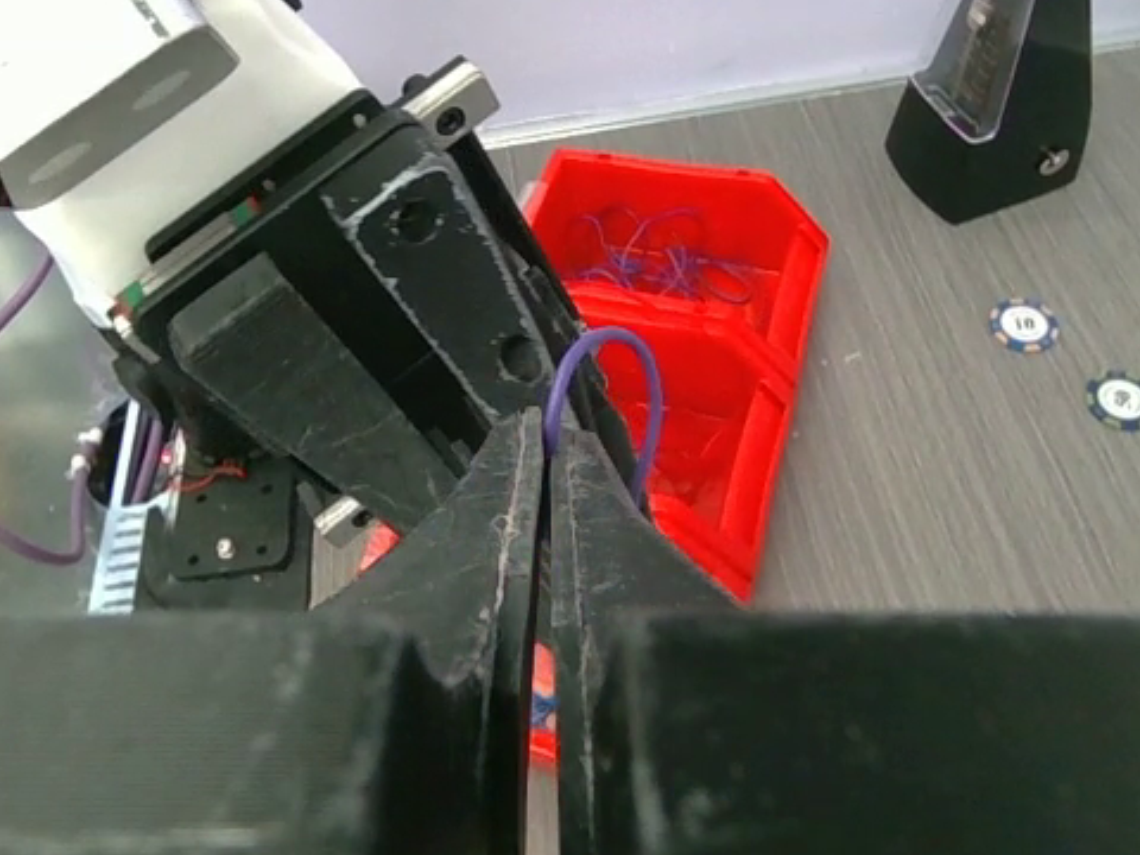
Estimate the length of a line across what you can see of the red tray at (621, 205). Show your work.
Actual span ≈ 18.2 cm
Opposite edges: (541, 183), (815, 291)
Span in pixels = √((815 − 541)² + (291 − 183)²) = 295 px
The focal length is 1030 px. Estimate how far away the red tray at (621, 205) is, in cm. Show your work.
Depth = focal length × actual span / span in pixels = 1030 × 18.2 / 295 = 63.5 cm
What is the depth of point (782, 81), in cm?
85.6
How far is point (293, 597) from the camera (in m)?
0.572
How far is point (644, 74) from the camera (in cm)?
85.2
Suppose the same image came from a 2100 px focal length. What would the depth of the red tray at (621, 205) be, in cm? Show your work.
Depth = focal length × actual span / span in pixels = 2100 × 18.2 / 295 = 129.6 cm
